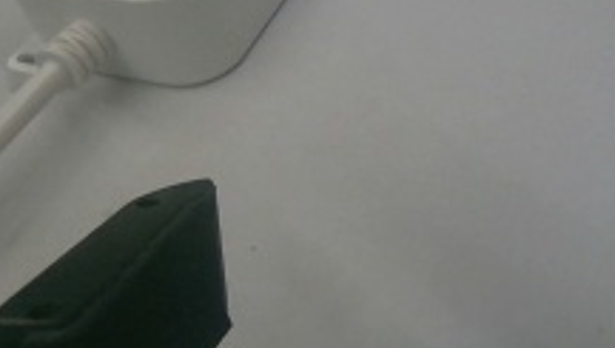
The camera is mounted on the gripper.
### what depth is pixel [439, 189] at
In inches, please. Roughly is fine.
6 in.

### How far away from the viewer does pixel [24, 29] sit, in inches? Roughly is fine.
9 in.

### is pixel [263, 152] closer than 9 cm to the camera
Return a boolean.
False

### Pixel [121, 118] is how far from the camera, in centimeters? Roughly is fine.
19 cm.

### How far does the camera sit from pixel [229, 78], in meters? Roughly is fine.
0.19 m.

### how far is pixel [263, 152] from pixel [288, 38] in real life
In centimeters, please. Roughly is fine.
5 cm.

